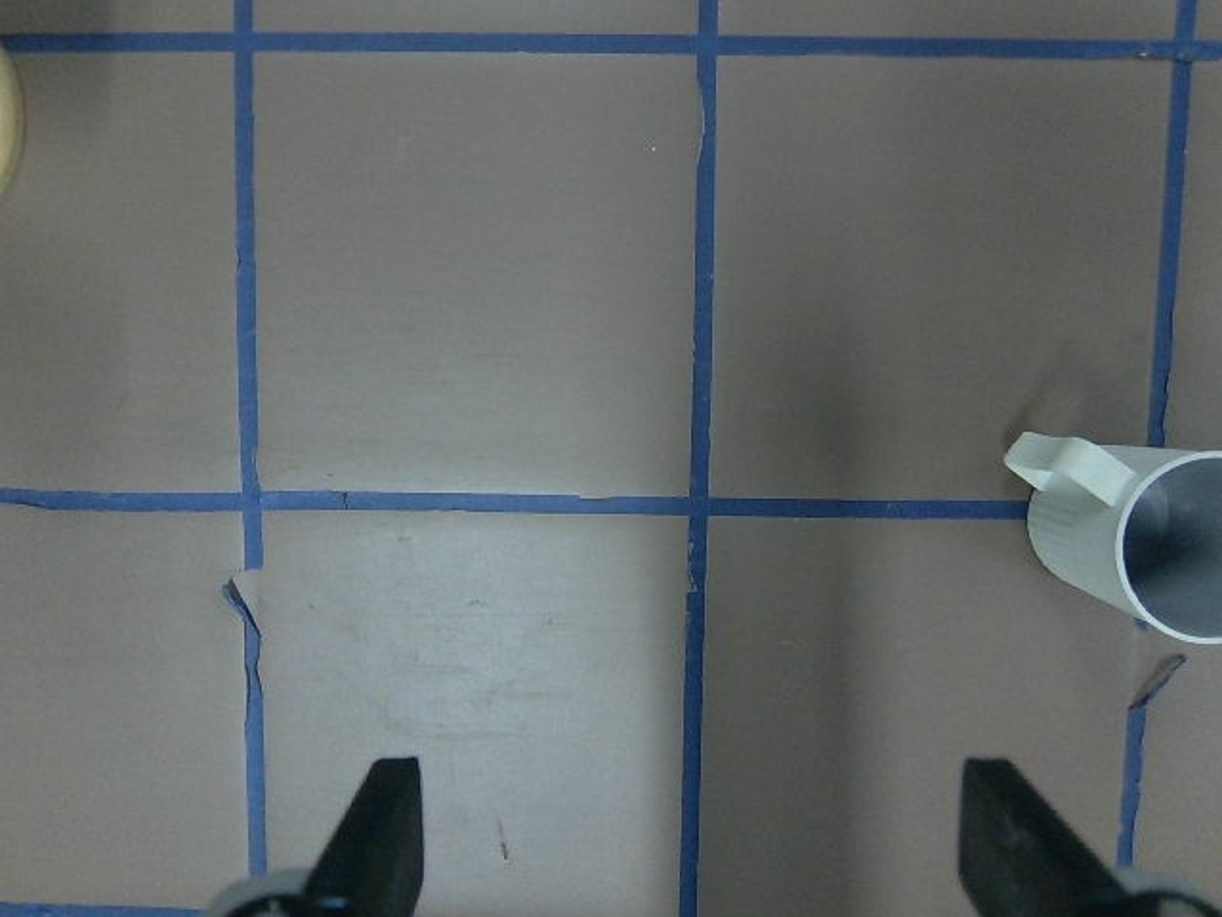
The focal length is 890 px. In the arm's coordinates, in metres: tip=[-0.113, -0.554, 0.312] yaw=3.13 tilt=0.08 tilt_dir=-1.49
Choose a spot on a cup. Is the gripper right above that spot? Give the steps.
Cup: pixel (1121, 516)
Going straight down, the gripper lands at: (649, 547)
Error right in the picture ≈ 0.199 m
Error up in the picture ≈ 0.022 m
Picture right, in the arm's axes = (cos(yaw), sin(yaw)) = (cos(3.13), sin(3.13)) = (-1.000, 0.012)
Picture up, in the arm's axes = (-sin(yaw), cos(yaw)) = (-0.012, -1.000)
Move = error right × picture right + error up × picture up = 0.199 × (-1.000, 0.012) + 0.022 × (-0.012, -1.000) = (-0.199, -0.020) m
Goal = tip + move = (-0.113, -0.554) + (-0.199, -0.020) = (-0.312, -0.574) m
Length of the move = √((-0.199)² + (-0.020)²) = 0.200 m
Lined up (within 0.02 m)? 0.200 ≥ 0.02, so no
